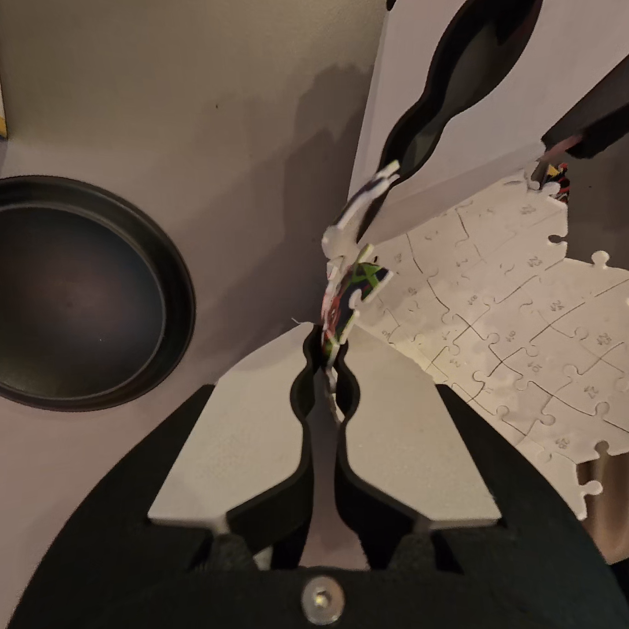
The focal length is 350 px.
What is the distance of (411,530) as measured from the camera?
5.8 centimetres

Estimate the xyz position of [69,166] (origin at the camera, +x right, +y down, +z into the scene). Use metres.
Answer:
(-0.089, -0.052, 0.140)

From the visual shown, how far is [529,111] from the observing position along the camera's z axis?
9.6 cm

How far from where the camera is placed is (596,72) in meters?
0.088

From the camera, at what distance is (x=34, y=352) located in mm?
134

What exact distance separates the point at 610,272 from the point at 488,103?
9.2 centimetres

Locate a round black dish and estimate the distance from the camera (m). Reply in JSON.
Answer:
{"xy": [53, 292], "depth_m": 0.133}

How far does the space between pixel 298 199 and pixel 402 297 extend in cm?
6.4

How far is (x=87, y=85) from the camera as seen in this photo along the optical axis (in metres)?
0.138

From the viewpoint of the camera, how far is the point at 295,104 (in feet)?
0.518

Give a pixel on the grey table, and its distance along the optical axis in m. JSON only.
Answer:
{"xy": [177, 91], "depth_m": 0.146}

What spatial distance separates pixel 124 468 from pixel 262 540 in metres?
0.032

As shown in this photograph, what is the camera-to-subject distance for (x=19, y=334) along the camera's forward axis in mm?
132

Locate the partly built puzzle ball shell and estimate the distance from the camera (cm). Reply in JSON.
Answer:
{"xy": [543, 342], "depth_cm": 15.4}

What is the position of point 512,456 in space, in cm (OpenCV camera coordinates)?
(4.2, 3.1, 7.0)

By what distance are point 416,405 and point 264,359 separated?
0.045 meters

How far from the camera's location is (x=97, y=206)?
5.39 inches
